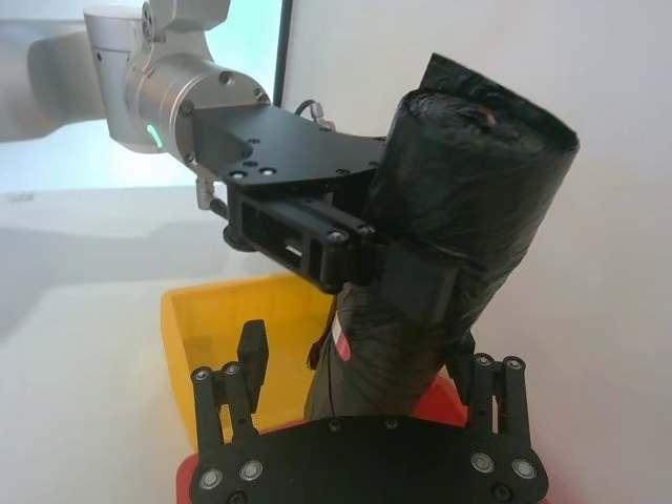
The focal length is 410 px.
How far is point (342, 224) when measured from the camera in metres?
0.121

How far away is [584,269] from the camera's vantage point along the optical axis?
31.1cm

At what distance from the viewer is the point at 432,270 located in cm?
10.7

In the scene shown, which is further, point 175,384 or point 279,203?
point 175,384

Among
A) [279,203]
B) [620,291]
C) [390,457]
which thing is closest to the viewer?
[390,457]

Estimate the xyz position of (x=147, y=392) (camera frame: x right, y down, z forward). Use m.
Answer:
(-0.185, 0.137, 0.398)

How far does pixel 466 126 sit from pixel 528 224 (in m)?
0.030

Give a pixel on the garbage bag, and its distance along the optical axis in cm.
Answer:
(463, 200), 9.9 cm

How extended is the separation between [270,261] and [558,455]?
0.411m

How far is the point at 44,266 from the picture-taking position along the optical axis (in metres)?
0.532

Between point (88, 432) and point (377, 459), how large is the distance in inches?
14.08

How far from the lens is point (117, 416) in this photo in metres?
0.375

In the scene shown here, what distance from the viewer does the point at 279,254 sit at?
0.130 m

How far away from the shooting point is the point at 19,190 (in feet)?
2.353

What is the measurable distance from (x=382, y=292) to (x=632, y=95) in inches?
10.40

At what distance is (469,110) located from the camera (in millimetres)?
108

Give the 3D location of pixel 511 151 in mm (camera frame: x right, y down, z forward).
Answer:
(39, -22, 91)

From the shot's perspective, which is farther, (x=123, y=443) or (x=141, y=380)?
(x=141, y=380)
